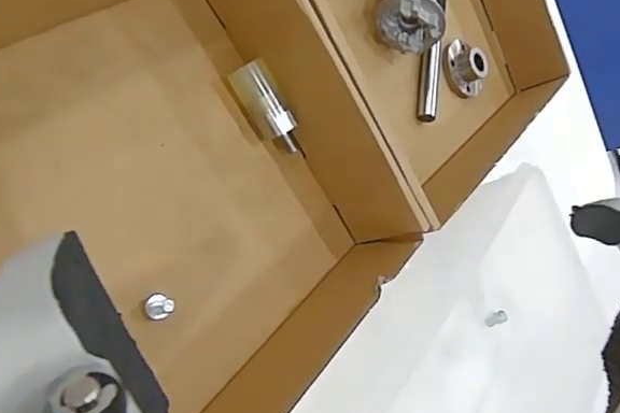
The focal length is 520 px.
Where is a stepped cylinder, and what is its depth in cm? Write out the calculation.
Pixel: (264, 103)
Endpoints: (242, 67), (289, 150)
Apparent size = √((289 - 242)² + (150 - 67)²) = 95 px
Actual size ≈ 5.7 cm
Distance from the camera = focal length × actual size / apparent size = 520 × 5.7 / 95 = 31.2 cm
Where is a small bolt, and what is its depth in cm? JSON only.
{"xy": [156, 309], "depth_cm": 26.0}
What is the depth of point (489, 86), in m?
0.55
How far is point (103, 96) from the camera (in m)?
0.26
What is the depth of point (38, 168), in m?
0.24
